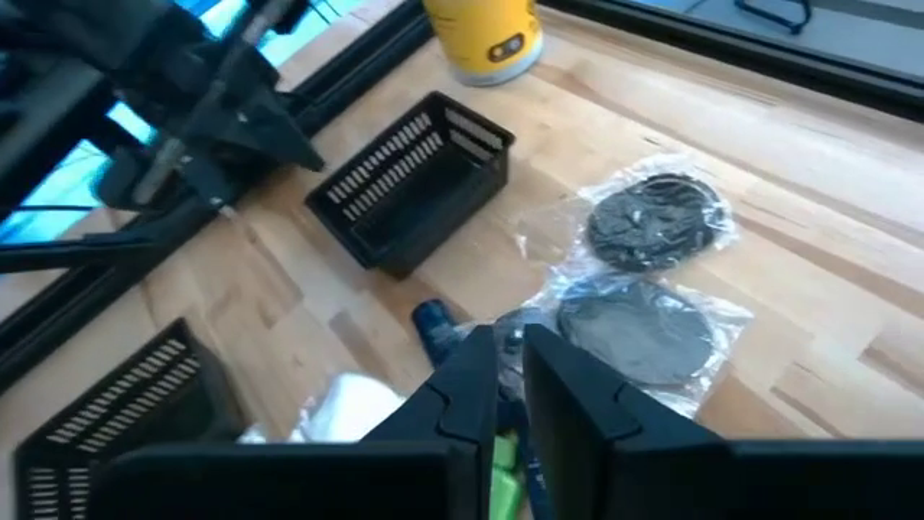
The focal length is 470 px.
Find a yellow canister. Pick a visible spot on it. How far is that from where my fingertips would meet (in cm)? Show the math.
Where the fingertips would meet: pixel (516, 341), depth ~ 10.9 cm
Yellow canister: pixel (488, 31), depth ~ 44.2 cm
Ahead = object depth - fingertip depth = 44.2 - 10.9 = 33.3 cm
Right of the fingertips ~ 0.6 cm
Down from the fingertips ~ -23.7 cm
Total distance = sqrt(ahead**2 + right**2 + down**2) = sqrt(33.3**2 + 0.6**2 + (-23.7)**2) = 40.9 cm
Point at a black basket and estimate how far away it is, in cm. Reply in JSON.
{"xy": [425, 175], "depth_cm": 44.4}
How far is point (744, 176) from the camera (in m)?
0.353
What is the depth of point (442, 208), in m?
0.364
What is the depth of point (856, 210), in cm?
31.4
